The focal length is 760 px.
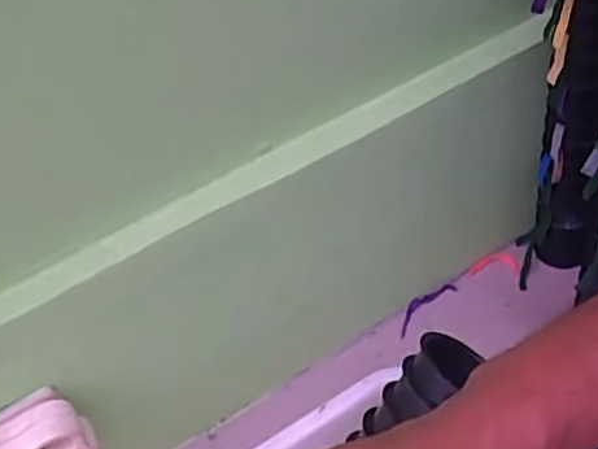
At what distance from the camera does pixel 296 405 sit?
0.984 meters

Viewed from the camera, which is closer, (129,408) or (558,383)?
(558,383)

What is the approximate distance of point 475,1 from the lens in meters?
0.775

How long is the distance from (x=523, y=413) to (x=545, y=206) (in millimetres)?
669

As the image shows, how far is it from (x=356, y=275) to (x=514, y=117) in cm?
27.1

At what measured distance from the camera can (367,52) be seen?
2.446 ft

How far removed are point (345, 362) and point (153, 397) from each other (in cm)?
24.1

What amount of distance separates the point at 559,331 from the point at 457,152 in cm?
56.4

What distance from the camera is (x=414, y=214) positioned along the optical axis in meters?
0.911

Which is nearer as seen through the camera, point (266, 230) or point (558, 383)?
point (558, 383)

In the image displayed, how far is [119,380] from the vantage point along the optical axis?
843 millimetres

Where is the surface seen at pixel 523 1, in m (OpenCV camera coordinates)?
(0.243, -0.242, 0.788)

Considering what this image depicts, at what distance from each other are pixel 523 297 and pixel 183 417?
0.453m

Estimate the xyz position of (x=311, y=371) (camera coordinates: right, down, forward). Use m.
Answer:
(0.020, 0.187, 0.977)

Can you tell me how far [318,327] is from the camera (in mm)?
948

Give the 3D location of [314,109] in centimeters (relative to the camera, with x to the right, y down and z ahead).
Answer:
(1.7, -11.3, 74.9)

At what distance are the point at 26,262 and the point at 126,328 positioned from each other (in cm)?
12.2

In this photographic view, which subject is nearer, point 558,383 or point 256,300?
point 558,383

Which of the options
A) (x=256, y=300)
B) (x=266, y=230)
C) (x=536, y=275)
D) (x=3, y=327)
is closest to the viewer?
(x=3, y=327)

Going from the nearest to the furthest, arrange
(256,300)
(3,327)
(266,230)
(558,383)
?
(558,383)
(3,327)
(266,230)
(256,300)

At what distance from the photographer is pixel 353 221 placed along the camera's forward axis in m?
0.857

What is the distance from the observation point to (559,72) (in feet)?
2.438

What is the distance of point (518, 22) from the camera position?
80.0 centimetres
